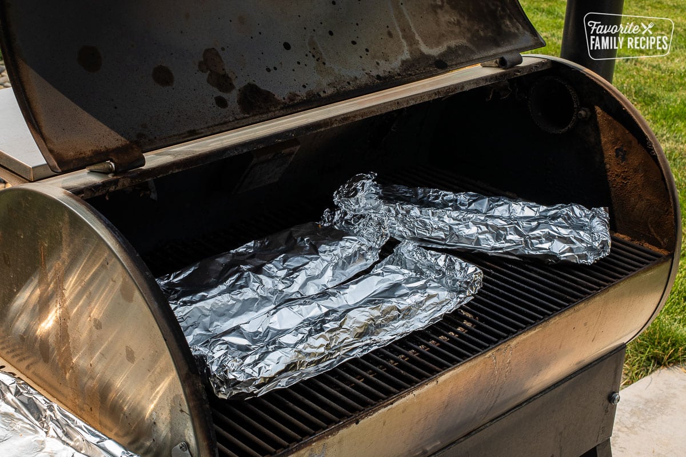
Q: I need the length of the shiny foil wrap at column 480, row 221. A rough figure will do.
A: 0.4 m.
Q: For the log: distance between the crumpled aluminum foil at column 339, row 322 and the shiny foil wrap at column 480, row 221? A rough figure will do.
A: 0.4 m.
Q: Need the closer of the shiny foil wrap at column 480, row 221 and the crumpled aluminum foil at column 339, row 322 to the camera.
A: The crumpled aluminum foil.
